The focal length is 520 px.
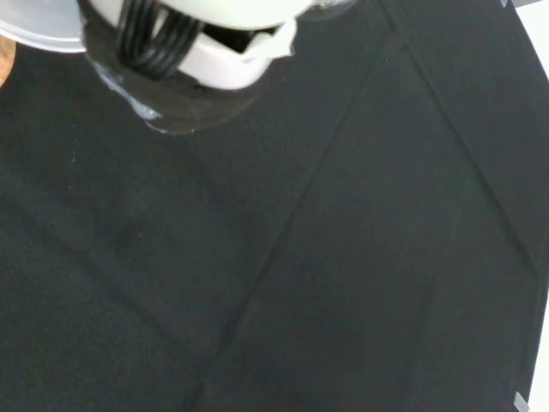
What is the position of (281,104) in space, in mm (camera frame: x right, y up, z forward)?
(4, 85, 435)

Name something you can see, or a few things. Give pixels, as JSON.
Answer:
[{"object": "palm", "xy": [214, 51]}]

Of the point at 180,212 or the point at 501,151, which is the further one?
the point at 501,151

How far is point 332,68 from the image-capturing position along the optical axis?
488 mm

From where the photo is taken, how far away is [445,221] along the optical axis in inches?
23.81

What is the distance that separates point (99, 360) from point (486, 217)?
0.53 meters

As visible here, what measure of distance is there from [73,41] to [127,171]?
17.6 centimetres

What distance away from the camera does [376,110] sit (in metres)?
0.53

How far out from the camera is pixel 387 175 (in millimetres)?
532

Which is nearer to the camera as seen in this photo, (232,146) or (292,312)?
(232,146)

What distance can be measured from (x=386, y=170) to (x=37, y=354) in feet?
1.20

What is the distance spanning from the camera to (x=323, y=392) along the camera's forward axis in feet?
1.42

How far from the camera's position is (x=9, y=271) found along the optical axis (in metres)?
0.28

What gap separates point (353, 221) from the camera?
1.595 ft

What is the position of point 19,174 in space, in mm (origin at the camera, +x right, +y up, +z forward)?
(-139, 17, 285)

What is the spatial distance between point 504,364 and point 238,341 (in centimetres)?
44.1

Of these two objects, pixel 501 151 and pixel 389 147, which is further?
pixel 501 151

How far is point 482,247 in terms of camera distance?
0.66 metres
